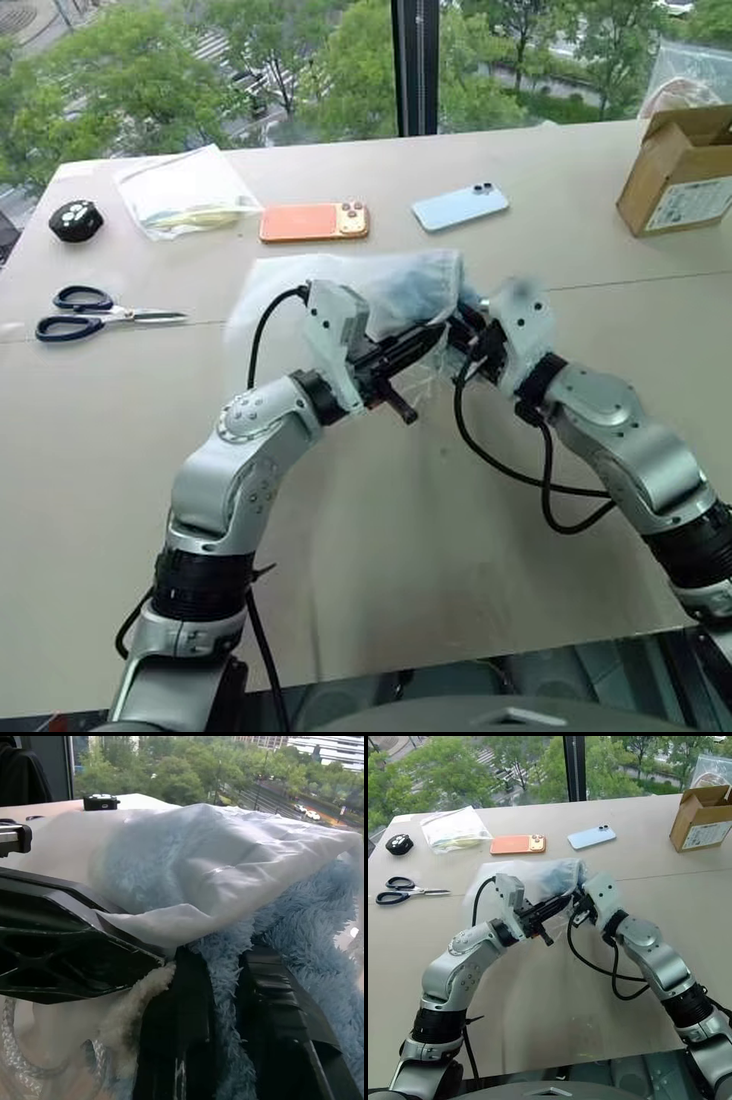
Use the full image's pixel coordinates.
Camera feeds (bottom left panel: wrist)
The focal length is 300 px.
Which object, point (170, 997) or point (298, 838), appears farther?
point (298, 838)

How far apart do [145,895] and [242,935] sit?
0.038 m

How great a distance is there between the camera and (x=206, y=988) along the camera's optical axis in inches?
2.61

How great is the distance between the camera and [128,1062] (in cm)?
7.1

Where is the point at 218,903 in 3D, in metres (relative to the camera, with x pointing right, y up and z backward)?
(0.009, 0.004, -0.076)

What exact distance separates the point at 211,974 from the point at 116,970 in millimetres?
25

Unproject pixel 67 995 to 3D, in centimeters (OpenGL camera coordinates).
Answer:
(-3.1, -2.1, -7.9)

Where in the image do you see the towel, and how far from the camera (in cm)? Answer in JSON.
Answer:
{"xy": [309, 934], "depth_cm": 8.8}

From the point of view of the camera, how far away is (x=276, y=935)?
0.089m

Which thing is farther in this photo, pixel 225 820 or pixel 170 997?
pixel 225 820

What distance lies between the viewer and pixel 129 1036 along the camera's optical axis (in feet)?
0.232

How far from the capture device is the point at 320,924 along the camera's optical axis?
0.294 feet

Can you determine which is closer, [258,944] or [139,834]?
[258,944]

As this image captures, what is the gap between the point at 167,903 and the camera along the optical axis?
9.7cm

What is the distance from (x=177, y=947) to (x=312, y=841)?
0.174 feet

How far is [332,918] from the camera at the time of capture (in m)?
0.092

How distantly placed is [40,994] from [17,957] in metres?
0.012

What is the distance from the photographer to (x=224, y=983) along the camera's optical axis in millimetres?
73
